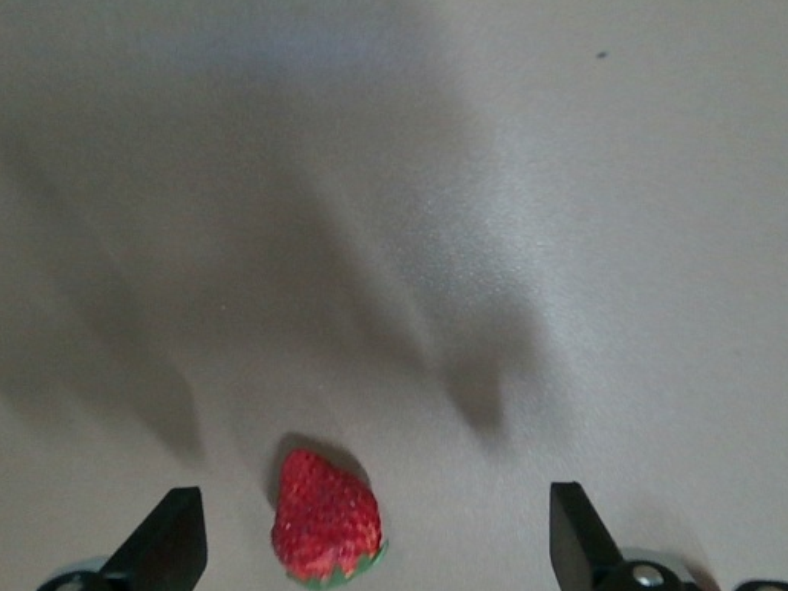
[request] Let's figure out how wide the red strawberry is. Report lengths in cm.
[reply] 2.9
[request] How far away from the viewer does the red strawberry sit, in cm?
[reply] 15.7
